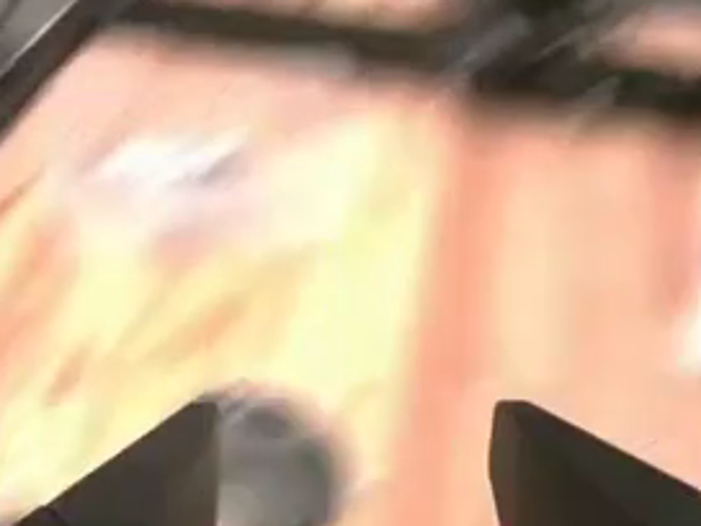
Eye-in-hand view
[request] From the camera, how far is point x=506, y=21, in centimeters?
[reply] ~65.9cm
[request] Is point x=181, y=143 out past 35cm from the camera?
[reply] yes
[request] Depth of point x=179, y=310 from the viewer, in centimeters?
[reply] ~48.5cm
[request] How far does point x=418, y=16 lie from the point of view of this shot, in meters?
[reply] ~0.751m
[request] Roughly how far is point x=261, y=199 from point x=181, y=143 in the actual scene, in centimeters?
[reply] ~8.7cm
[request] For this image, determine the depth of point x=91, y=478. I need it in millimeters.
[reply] ~78mm
